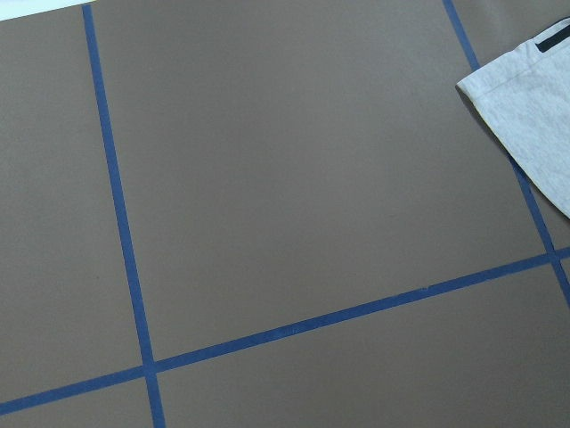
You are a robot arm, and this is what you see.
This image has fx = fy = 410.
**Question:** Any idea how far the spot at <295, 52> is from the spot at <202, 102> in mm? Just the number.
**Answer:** 117

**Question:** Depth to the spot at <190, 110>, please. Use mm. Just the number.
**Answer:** 437

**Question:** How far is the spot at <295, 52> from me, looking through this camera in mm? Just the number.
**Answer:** 457

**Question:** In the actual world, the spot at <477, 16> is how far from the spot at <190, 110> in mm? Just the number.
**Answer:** 344

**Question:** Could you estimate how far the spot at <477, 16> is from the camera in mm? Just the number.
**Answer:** 474

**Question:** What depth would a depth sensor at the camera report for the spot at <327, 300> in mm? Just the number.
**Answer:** 395

